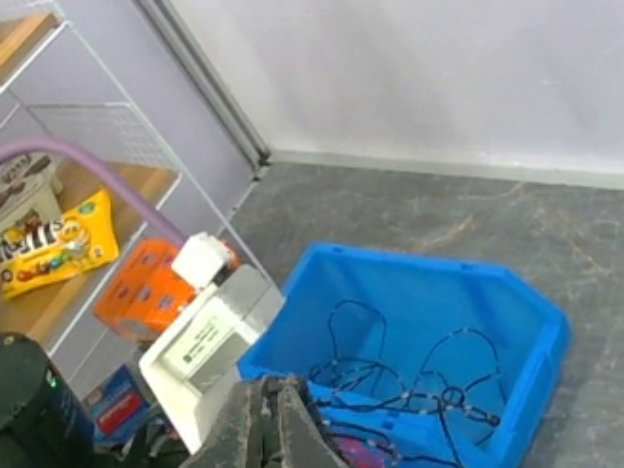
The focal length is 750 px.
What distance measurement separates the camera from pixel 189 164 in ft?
3.356

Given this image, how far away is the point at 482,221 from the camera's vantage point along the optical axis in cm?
79.6

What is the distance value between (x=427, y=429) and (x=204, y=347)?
0.949 feet

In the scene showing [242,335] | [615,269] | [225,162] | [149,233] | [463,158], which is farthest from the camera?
[225,162]

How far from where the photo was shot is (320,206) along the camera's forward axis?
3.090 feet

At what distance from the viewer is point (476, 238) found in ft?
2.571

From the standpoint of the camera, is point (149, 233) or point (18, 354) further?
point (149, 233)

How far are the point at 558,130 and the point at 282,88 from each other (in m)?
0.360

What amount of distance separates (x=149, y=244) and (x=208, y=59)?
323 millimetres

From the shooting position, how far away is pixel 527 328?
2.062ft

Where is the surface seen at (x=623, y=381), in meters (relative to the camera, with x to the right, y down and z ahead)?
(0.252, 0.120, 0.605)

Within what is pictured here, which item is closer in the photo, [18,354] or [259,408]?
[259,408]

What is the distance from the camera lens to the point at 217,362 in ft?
0.929

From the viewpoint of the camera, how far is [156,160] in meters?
0.661

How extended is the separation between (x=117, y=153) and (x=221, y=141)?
0.373 meters

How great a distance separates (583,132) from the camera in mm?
758

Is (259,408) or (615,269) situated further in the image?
(615,269)

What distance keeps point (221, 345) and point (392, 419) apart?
295mm

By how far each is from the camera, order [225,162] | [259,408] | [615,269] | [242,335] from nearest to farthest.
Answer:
[259,408]
[242,335]
[615,269]
[225,162]

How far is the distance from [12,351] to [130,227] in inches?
13.42

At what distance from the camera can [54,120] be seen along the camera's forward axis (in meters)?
0.726

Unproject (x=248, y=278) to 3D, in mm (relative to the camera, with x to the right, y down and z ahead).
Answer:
(-25, 18, 290)

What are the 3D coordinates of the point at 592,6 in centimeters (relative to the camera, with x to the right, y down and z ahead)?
(23.2, -18.7, 64.9)
